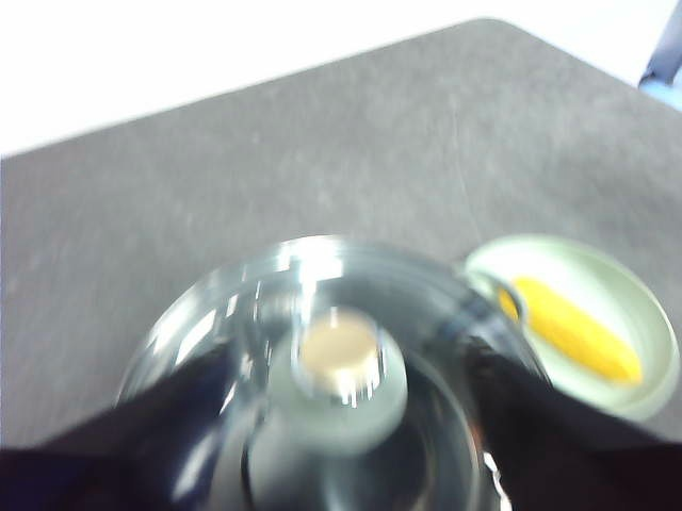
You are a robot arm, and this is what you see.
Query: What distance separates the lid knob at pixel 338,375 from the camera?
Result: 21.7 cm
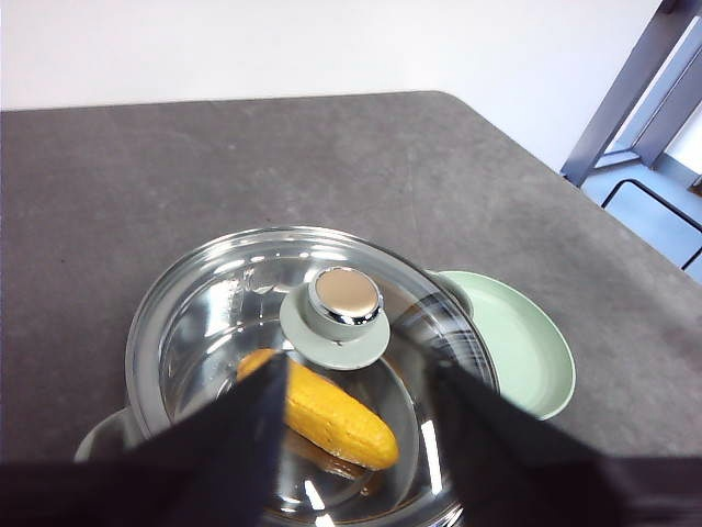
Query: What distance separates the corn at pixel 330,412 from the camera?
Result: 31.8 cm
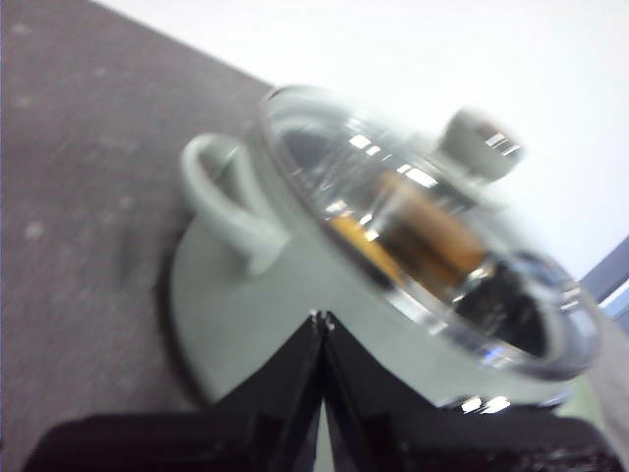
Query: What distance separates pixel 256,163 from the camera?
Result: 21.1 cm
